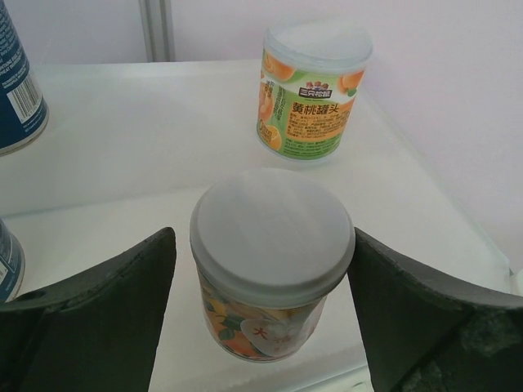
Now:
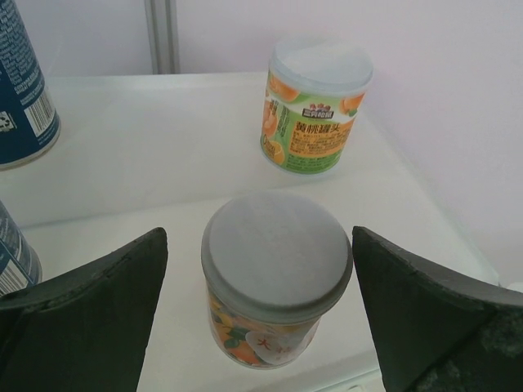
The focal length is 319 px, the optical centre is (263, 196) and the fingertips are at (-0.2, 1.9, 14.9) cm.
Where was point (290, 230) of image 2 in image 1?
[287, 208]
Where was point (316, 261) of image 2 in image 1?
[315, 240]
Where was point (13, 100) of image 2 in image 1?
out of view
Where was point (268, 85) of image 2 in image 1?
[263, 65]
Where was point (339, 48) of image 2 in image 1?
[336, 25]
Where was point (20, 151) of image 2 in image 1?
[4, 138]
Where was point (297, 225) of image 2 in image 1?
[294, 203]
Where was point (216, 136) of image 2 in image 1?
[210, 123]
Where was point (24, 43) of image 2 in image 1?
[5, 22]
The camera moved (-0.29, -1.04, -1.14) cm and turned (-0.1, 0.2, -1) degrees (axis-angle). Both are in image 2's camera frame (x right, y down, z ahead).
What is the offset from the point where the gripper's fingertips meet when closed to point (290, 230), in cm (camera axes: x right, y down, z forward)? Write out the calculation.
In image 1: (287, 208)
Lens distortion: small
Without the rotation = (287, 208) rotated by (0.1, -0.2, 1) degrees = (286, 208)
Shift in y = 208 - 230 = -22 px
Pixels from centre = 208 - 196 = 12 px
Depth = (focal length * move down - pixels from centre * move ahead) / shift = (319 * (-1.04) - 12 * (-1.14)) / (-22) = (-331.76 - (-13.68)) / (-22) = -318.08 / (-22) = 14.5 cm
Right of the camera = (x - centre x) * depth / focal length = (290 - 263) * 14.5 / 319 = 1.2 cm
Down from the camera = (y - centre y) * depth / focal length = (230 - 196) * 14.5 / 319 = 1.5 cm
From the fingertips = (right, down, depth) - fingertips = (1.2, 1.5, 14.5) - (-0.2, 1.9, 14.9) = (1.4, -0.4, -0.4) cm
Between the fingers? yes
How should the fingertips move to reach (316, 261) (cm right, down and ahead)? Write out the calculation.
In image 1: (315, 240)
Lens distortion: small
Without the rotation = (315, 240) rotated by (0.1, -0.2, 1) degrees = (313, 240)
Shift in y = 240 - 261 = -21 px
Pixels from centre = 240 - 196 = 44 px
Depth = (focal length * move down - pixels from centre * move ahead) / shift = (319 * (-1.04) - 44 * (-1.14)) / (-21) = (-331.76 - (-50.16)) / (-21) = -281.6 / (-21) = 13.4 cm
Right of the camera = (x - centre x) * depth / focal length = (316 - 263) * 13.4 / 319 = 2.2 cm
Down from the camera = (y - centre y) * depth / focal length = (261 - 196) * 13.4 / 319 = 2.7 cm
From the fingertips = (right, down, depth) - fingertips = (2.2, 2.7, 13.4) - (-0.2, 1.9, 14.9) = (2.4, 0.8, -1.5) cm
Between the fingers? maybe
